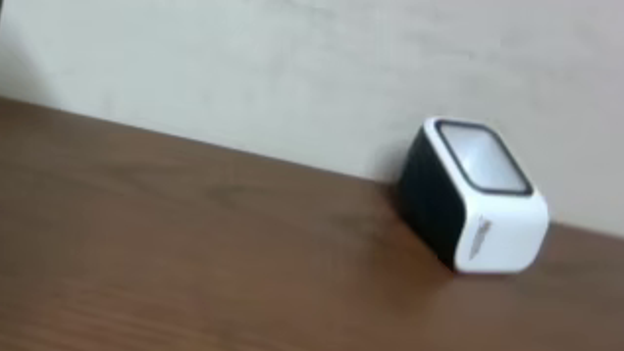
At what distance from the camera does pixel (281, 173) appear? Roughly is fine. 24 inches
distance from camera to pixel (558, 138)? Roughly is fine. 26 inches
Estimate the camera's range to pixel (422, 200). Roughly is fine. 22 inches
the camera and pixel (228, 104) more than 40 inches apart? No
